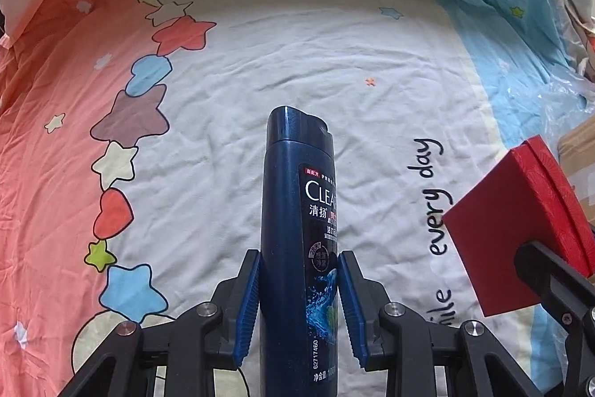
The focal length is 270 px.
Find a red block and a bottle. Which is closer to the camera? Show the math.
Red block: at (525, 200), depth ≈ 8.3 cm
Bottle: at (298, 230), depth ≈ 10.5 cm
Depths: 8.3 < 10.5
Closer: red block
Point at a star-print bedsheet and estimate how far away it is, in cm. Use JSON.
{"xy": [165, 14], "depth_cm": 29.0}
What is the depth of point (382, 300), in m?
0.088
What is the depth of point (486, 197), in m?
0.105
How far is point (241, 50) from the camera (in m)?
0.271
